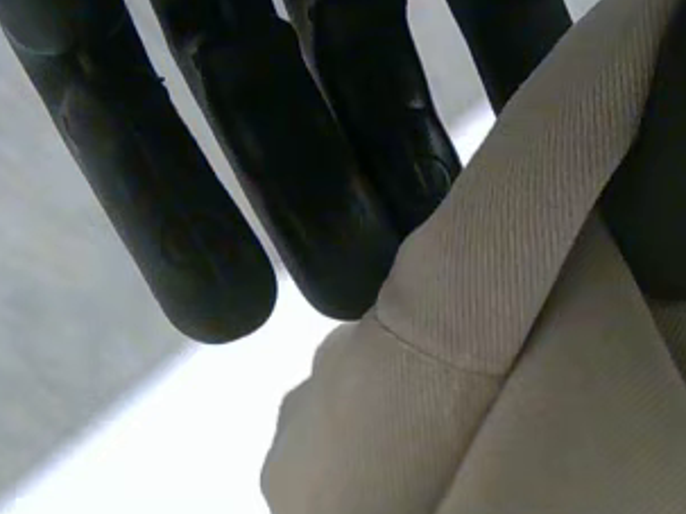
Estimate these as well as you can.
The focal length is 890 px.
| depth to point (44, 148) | 0.64 metres |
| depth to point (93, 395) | 0.67 metres |
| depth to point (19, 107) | 0.63 metres |
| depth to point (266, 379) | 0.60 metres |
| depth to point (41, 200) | 0.64 metres |
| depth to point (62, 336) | 0.66 metres |
